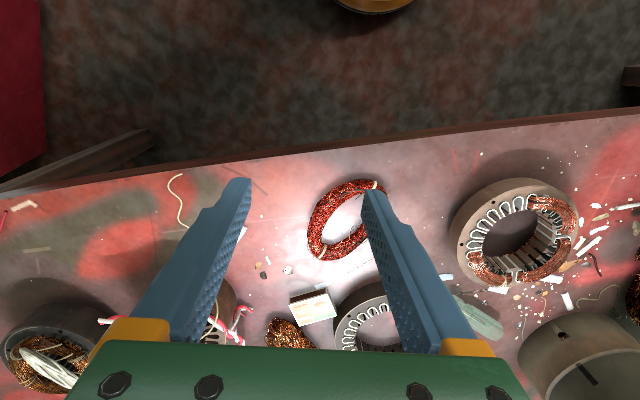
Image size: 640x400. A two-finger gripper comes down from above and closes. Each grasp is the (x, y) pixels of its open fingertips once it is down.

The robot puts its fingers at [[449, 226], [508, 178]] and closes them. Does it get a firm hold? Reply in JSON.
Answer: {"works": false, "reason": "too_narrow"}

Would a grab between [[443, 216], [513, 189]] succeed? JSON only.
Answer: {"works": false, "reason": "finger_hits_object"}

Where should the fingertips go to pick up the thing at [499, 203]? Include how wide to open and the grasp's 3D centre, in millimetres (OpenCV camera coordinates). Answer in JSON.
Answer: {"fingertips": [[522, 215], [563, 180]], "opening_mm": 51, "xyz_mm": [235, -1, 318]}

